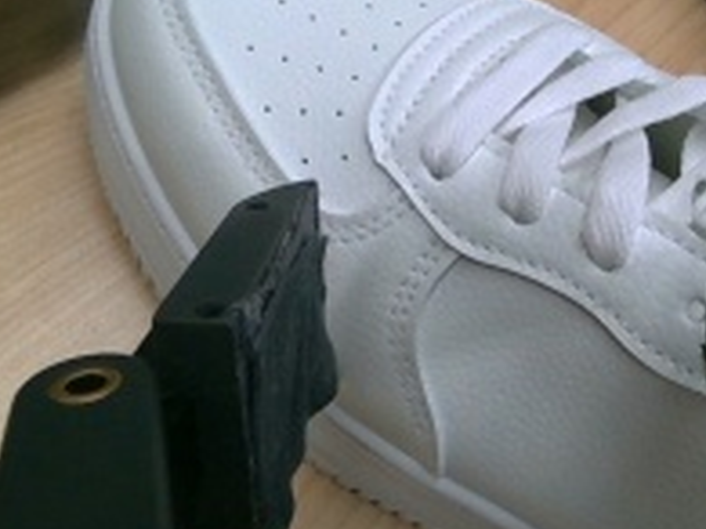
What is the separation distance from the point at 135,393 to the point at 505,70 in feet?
0.32

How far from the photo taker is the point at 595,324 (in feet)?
0.41

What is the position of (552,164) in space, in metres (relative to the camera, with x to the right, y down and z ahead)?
(0.034, -0.017, 0.131)

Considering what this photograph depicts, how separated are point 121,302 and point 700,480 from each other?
126 mm

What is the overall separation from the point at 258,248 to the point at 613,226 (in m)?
0.06

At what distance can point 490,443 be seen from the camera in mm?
142

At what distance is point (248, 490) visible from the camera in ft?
0.25

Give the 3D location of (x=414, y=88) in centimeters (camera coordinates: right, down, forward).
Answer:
(1.2, -3.2, 14.3)

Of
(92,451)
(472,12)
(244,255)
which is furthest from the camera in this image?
(472,12)

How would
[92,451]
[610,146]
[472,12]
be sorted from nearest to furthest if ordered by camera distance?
1. [92,451]
2. [610,146]
3. [472,12]

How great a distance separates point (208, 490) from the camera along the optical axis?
0.08 metres

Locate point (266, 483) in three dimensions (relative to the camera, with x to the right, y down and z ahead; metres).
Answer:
(-0.008, 0.022, 0.080)

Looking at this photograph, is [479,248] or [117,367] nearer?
[117,367]

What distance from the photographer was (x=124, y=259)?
18.8 cm

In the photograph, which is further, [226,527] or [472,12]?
[472,12]

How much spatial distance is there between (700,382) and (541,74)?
63 mm

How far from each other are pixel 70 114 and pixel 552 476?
0.462 ft

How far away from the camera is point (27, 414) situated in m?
0.07

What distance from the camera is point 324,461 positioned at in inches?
6.85

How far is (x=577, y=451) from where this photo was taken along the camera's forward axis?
13.6 cm

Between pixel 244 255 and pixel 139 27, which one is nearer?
pixel 244 255

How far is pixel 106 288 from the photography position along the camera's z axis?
0.18 m

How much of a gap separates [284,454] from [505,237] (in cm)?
6.1
